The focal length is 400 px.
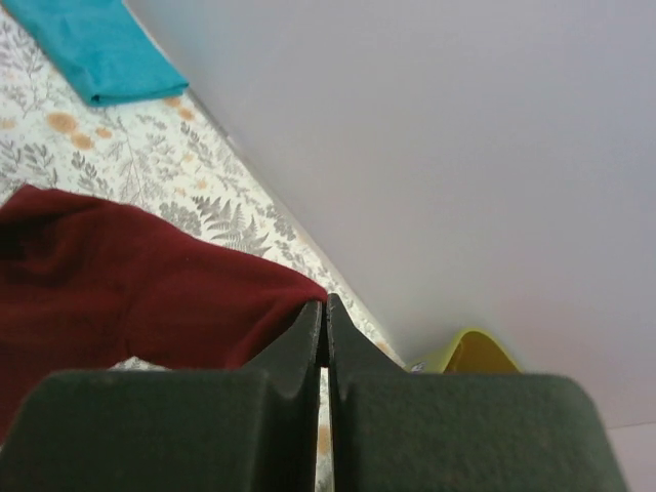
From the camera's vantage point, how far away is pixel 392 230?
69.2cm

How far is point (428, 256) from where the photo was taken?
67.7cm

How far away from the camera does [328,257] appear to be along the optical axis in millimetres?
788

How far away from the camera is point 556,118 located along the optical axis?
501 millimetres

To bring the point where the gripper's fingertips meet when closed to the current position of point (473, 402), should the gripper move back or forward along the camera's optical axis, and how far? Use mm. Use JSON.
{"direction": "back", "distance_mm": 117}

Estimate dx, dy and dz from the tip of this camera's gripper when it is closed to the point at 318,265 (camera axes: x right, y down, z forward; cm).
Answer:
(-1.8, 1.0, 60.6)

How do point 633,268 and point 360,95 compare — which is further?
point 360,95

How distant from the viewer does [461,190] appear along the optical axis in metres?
0.601

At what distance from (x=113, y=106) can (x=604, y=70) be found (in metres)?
0.705

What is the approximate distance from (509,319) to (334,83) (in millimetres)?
471

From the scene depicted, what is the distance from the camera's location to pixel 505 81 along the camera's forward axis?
51.3 centimetres

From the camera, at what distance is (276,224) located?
74.4cm

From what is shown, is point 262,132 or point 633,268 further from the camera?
point 262,132

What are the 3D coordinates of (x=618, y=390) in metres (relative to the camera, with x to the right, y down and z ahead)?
(0.437, 0.210, 0.600)

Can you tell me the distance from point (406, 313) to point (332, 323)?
0.661 metres

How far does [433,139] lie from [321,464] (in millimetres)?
573

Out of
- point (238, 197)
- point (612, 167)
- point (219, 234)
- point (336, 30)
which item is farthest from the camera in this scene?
point (238, 197)

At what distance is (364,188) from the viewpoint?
2.255 feet

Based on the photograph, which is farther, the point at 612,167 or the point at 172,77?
the point at 172,77

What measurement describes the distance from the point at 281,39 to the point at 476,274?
0.496m

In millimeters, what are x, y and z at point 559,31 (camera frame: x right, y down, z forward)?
(269, -256, 464)

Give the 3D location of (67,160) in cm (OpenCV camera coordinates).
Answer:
(-37.5, -12.9, 57.2)

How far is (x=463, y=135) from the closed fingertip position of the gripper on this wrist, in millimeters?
495

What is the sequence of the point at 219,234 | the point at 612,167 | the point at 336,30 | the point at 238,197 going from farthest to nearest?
the point at 238,197 > the point at 219,234 > the point at 336,30 > the point at 612,167

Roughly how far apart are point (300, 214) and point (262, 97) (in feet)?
0.735

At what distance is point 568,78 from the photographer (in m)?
0.478

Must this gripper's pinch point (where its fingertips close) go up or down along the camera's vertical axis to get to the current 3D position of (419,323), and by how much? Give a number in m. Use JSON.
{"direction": "down", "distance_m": 0.115}
